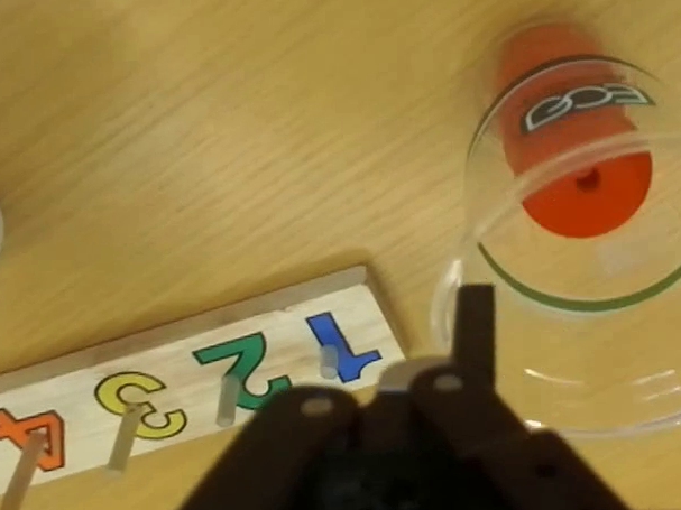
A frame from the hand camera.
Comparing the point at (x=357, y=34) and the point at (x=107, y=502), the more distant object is the point at (x=107, y=502).
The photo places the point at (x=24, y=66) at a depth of 26.9 centimeters.
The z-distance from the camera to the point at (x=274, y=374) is 34.1 centimeters.
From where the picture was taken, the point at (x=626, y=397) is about 21.9 centimeters away.
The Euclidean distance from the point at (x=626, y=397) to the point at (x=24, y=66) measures 20.4 centimeters.
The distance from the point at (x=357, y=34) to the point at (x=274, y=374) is 14.7 centimeters.
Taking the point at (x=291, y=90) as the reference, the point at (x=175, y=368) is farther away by 6.6 centimeters.
